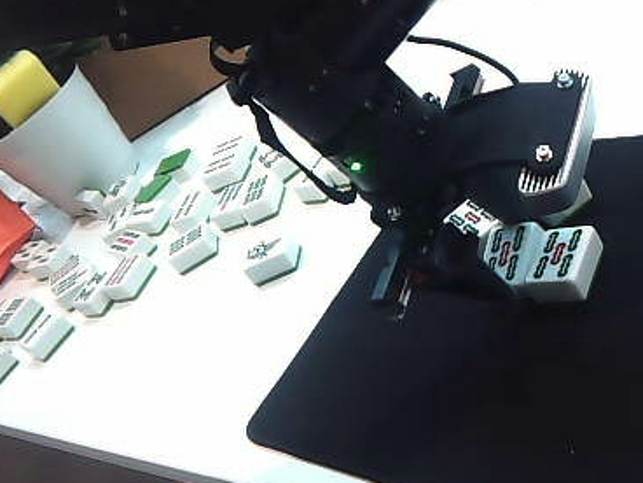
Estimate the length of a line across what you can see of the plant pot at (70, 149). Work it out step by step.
Real size ≈ 13.2 cm
Edges: (26, 186), (109, 116)
Size in the image = √((109 - 26)² + (186 - 116)²) = 109 px
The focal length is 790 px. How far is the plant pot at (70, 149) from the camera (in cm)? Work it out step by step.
Distance = focal length × real size / size in the image = 790 × 13.2 / 109 = 95.7 cm
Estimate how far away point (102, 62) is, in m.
1.054
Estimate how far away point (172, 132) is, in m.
1.077
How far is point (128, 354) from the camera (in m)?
0.716
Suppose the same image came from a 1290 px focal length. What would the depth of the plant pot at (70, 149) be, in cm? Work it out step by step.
Distance = focal length × real size / size in the image = 1290 × 13.2 / 109 = 156.2 cm
